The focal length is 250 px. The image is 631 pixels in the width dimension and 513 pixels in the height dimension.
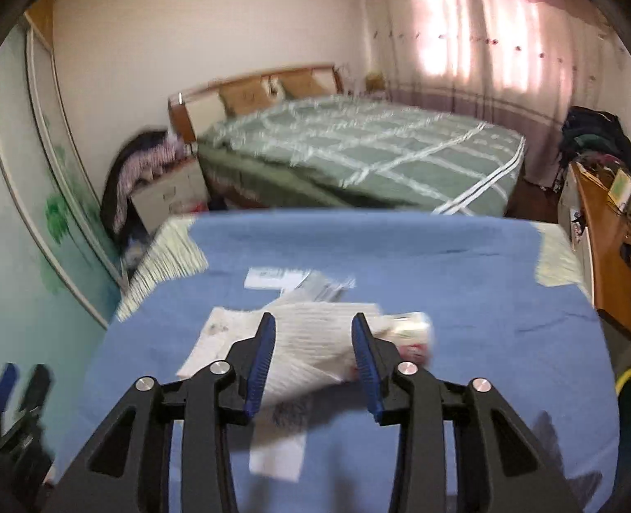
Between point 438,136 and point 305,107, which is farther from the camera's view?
point 305,107

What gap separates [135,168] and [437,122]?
2.19m

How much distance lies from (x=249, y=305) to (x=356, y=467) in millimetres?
183

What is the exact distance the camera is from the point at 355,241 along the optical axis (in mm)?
288

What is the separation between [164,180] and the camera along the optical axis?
5.035 feet

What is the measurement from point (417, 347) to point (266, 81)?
2.59 m

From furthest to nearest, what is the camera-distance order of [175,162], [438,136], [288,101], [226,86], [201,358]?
[288,101] > [226,86] > [175,162] > [438,136] > [201,358]

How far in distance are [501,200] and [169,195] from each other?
1.98m

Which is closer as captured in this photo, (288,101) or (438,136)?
(438,136)

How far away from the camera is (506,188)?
29.79 inches

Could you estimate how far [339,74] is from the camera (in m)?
2.47

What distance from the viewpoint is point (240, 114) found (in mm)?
1829

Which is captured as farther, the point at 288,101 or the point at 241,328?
the point at 288,101

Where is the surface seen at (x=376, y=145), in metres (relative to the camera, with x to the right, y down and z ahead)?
(0.297, -0.535, 1.113)

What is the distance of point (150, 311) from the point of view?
25.7 cm

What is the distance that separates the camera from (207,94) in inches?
67.45

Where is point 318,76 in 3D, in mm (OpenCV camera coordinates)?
(38, -1998, 2289)

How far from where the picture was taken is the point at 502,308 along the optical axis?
0.20m

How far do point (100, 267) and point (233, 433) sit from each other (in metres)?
1.56

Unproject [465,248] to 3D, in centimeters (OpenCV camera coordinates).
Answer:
(17.3, -0.9, 25.5)

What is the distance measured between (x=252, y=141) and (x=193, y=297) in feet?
4.69

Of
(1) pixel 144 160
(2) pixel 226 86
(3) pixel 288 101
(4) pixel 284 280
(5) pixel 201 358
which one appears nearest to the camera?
(5) pixel 201 358

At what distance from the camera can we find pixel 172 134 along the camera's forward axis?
1712 millimetres
